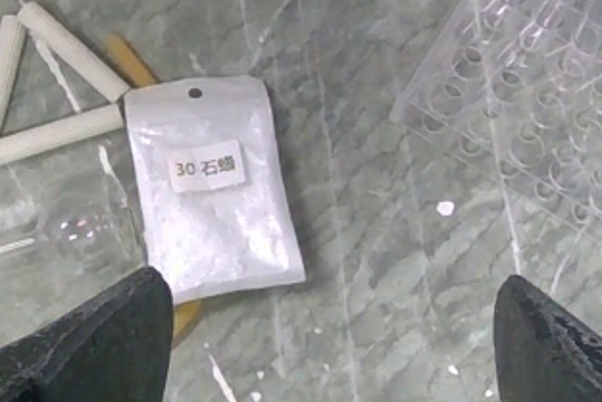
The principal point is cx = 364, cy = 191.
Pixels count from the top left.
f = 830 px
**The camera defines the axes x right, y down, z forward. What's the position of the white packet relative to it in centimeters?**
(-5.6, 2.0, 32.6)

